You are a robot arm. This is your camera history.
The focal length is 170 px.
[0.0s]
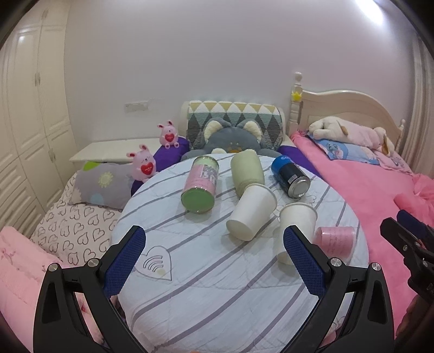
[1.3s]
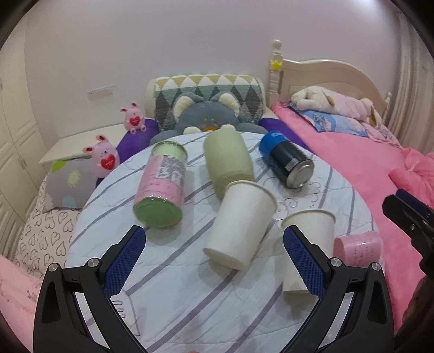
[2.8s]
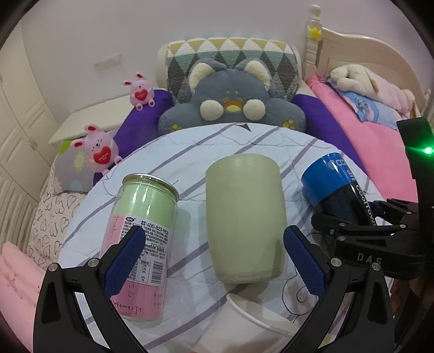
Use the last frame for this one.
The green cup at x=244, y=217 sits 12.4 cm from the camera.
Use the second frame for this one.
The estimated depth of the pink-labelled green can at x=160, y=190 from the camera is 19.2 cm.
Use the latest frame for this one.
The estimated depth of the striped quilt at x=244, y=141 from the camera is 25.7 cm.
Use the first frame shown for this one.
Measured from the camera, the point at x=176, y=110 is 124.0 cm away.
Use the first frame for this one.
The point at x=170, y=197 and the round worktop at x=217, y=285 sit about 22.2 cm from each other.
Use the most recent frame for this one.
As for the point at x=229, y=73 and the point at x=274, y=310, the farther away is the point at x=229, y=73.
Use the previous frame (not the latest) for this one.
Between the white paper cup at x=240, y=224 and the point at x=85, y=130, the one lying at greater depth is the point at x=85, y=130.
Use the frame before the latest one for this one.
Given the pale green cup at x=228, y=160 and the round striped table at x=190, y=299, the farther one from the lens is the pale green cup.
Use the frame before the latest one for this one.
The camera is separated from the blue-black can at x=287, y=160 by 26.1 cm.
